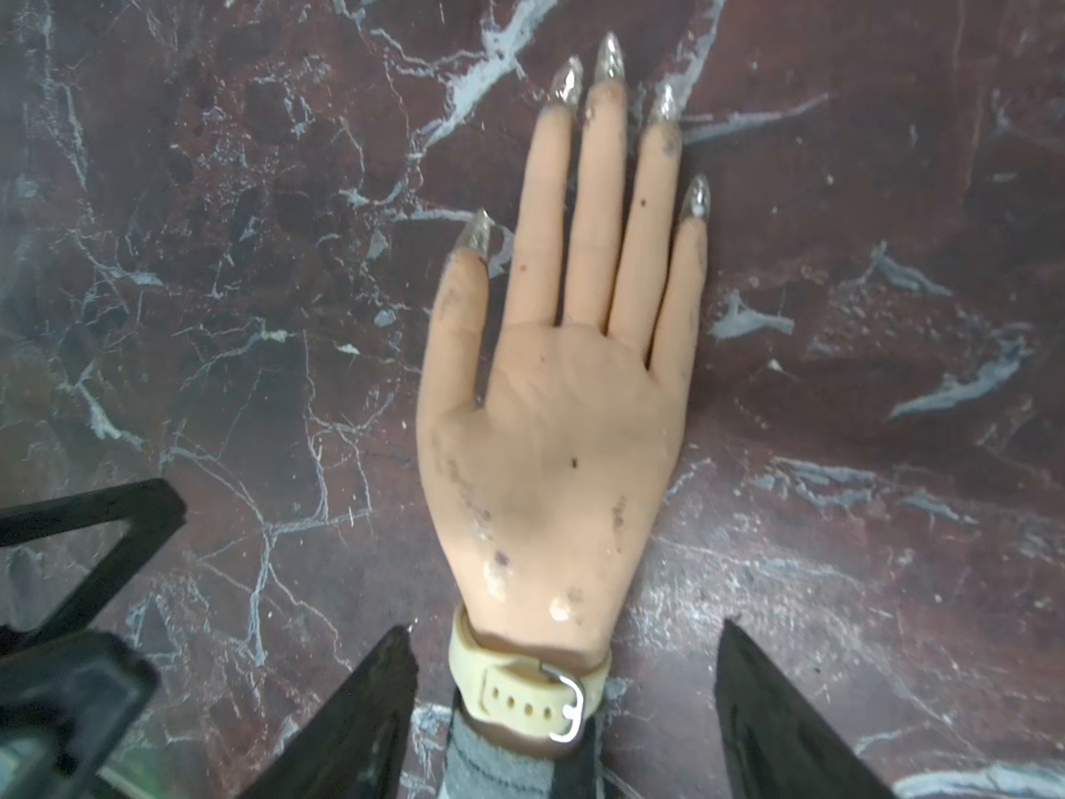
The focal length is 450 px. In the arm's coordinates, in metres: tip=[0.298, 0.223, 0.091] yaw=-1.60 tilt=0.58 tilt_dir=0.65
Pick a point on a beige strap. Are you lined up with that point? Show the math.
Beige strap: at (516, 692)
Going straight down, the gripper lands at: (624, 564)
Gap right in the picture ≈ -0.028 m
Gap up in the picture ≈ -0.034 m
Picture right, in the arm's axes = (cos(yaw), sin(yaw)) = (cos(-1.60), sin(-1.60)) = (-0.029, -1.000)
Picture up, in the arm's axes = (-sin(yaw), cos(yaw)) = (1.000, -0.029)
Move = gap right * picture right + gap up * picture up = -0.028 * (-0.029, -1.000) + (-0.034) * (1.000, -0.029) = (-0.033, 0.029) m
Target = tip + move = (0.298, 0.223) + (-0.033, 0.029) = (0.265, 0.252) m
Distance to move = sqrt((-0.033)^2 + 0.029^2) = 0.044 m
Lined up (within 0.02 m)? 0.044 >= 0.02, so no
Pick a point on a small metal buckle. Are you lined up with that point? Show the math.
Small metal buckle: at (574, 711)
Going straight down, the gripper lands at: (624, 564)
Gap right in the picture ≈ -0.012 m
Gap up in the picture ≈ -0.039 m
Picture right, in the arm's axes = (cos(yaw), sin(yaw)) = (cos(-1.60), sin(-1.60)) = (-0.029, -1.000)
Picture up, in the arm's axes = (-sin(yaw), cos(yaw)) = (1.000, -0.029)
Move = gap right * picture right + gap up * picture up = -0.012 * (-0.029, -1.000) + (-0.039) * (1.000, -0.029) = (-0.039, 0.013) m
Target = tip + move = (0.298, 0.223) + (-0.039, 0.013) = (0.259, 0.236) m
Distance to move = sqrt((-0.039)^2 + 0.013^2) = 0.041 m
Lined up (within 0.02 m)? 0.041 >= 0.02, so no
